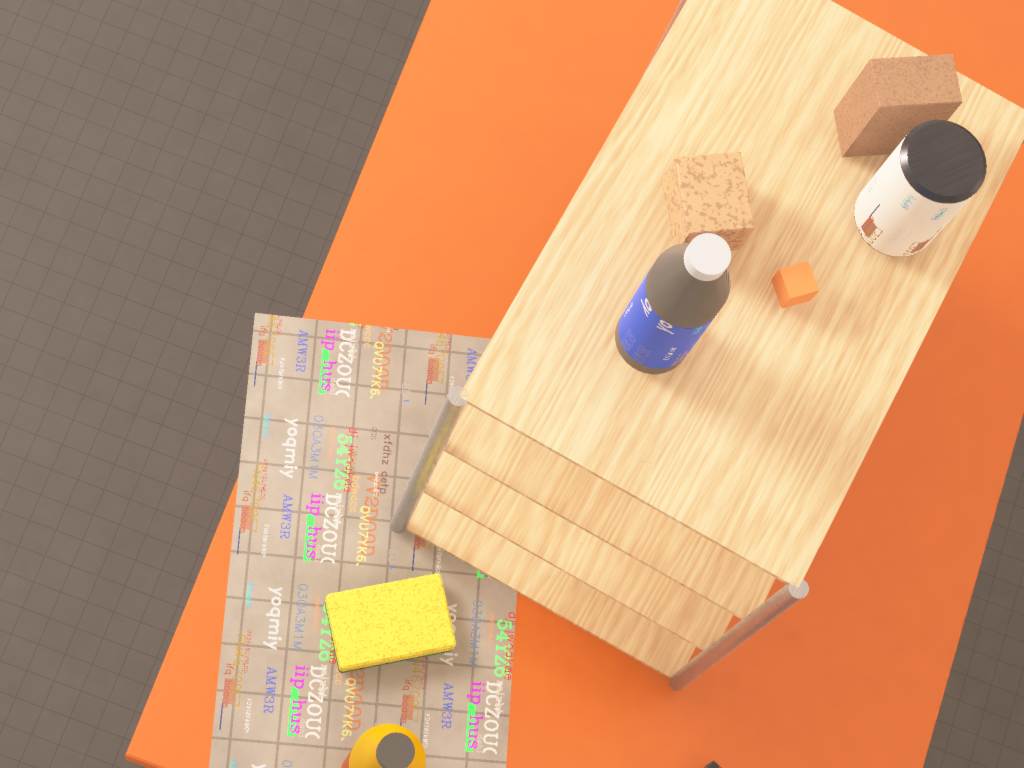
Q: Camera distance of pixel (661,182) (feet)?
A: The estimated depth of pixel (661,182) from the camera is 5.9 feet.
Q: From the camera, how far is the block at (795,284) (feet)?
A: Judging by eye, the block at (795,284) is 5.8 feet from the camera.
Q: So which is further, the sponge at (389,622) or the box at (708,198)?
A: Of the two, the sponge at (389,622) and the box at (708,198), the farther is the sponge.
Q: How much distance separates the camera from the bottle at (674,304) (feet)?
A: The depth of the bottle at (674,304) is 5.3 feet.
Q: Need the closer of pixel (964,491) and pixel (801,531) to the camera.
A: Comparing how far pixel (964,491) and pixel (801,531) are from the camera, the nearer is pixel (801,531).
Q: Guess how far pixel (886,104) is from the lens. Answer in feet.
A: The distance from the camera to pixel (886,104) is 5.7 feet.
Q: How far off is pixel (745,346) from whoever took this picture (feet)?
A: From the viewpoint of this photo, pixel (745,346) is 5.8 feet away.
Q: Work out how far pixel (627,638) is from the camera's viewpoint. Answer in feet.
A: Pixel (627,638) has a depth from the camera of 6.9 feet.
